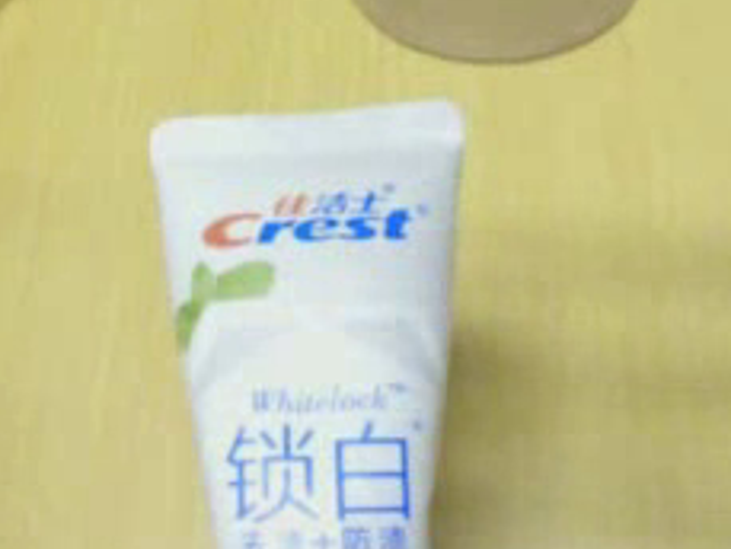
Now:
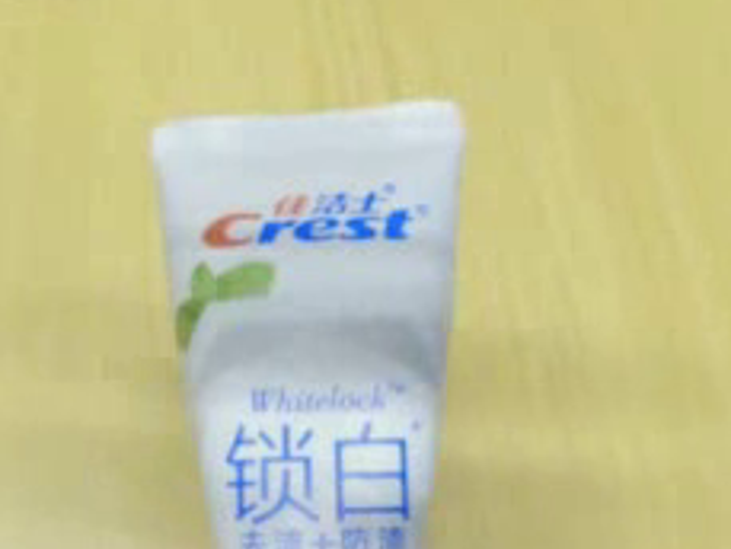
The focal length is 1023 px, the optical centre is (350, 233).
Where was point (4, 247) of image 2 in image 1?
hidden
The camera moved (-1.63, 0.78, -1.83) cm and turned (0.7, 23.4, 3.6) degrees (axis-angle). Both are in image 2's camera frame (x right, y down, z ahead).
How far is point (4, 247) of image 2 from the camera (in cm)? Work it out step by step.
Match in image 1: hidden, so can't triangulate
Estimated depth: about 24.3 cm
